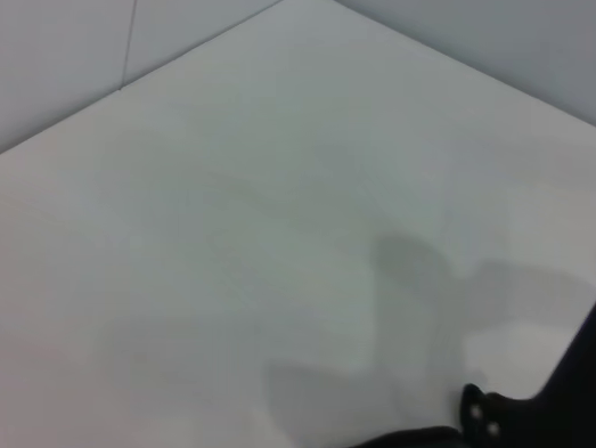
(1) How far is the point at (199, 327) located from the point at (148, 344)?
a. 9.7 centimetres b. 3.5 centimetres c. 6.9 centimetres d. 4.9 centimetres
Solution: b. 3.5 centimetres
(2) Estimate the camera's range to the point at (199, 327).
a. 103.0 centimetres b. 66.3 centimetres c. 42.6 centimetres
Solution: c. 42.6 centimetres
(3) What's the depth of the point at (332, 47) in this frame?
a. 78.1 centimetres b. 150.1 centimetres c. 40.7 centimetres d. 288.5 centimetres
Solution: a. 78.1 centimetres
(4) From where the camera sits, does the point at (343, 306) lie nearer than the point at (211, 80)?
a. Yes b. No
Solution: a. Yes
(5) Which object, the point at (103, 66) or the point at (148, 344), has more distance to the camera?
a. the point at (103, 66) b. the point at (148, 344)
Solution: a. the point at (103, 66)
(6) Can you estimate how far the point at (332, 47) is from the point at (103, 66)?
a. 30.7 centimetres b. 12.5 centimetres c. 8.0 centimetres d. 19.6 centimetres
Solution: a. 30.7 centimetres
